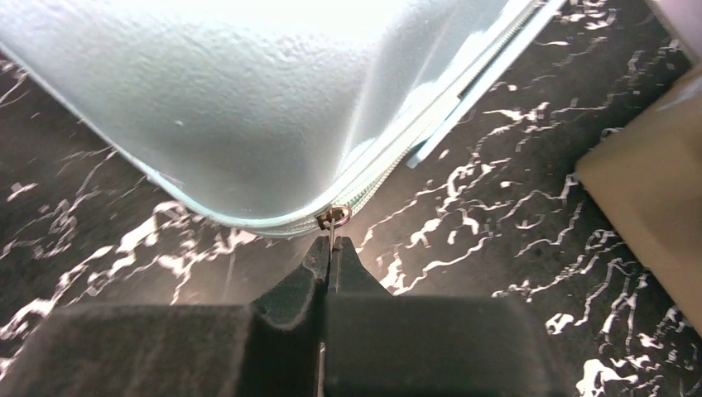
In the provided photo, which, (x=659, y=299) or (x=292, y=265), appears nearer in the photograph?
(x=292, y=265)

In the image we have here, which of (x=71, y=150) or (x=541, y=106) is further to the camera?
(x=541, y=106)

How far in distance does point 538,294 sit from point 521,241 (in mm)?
45

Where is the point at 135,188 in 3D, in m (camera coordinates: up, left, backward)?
(0.010, 0.155, -0.256)

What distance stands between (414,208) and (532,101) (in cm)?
15.3

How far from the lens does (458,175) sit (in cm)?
29.9

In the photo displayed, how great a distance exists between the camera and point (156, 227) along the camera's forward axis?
0.254 m

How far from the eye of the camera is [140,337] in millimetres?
31

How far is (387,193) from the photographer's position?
11.28 inches

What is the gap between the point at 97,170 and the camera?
0.832 ft

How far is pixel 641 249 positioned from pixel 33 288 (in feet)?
1.489

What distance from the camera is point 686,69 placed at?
0.359m

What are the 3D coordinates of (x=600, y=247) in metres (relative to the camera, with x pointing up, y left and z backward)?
(-0.040, -0.218, -0.310)

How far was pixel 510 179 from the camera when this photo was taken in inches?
12.06

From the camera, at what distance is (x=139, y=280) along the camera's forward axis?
24.7 cm

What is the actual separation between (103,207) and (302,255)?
0.144 meters

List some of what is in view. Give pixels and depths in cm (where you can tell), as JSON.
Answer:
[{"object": "toolbox", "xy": [653, 198], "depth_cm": 25.4}, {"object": "luggage", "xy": [232, 99]}]

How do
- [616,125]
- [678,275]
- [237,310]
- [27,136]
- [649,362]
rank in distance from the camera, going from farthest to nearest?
1. [616,125]
2. [649,362]
3. [678,275]
4. [27,136]
5. [237,310]
